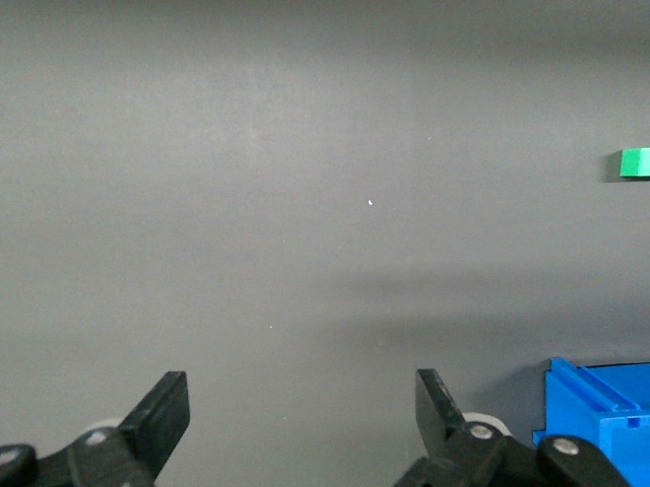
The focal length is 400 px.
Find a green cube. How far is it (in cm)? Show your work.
Pixel: (635, 159)
Opposite edges: (634, 148), (634, 177)
Size in the image = 177 - 148 = 29 px
Actual size ≈ 3.6 cm
Depth = focal length × actual size / size in the image = 400 × 3.6 / 29 = 49.7 cm
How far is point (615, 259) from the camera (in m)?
0.55
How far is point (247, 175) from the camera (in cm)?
53.0
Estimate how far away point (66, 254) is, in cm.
54.7
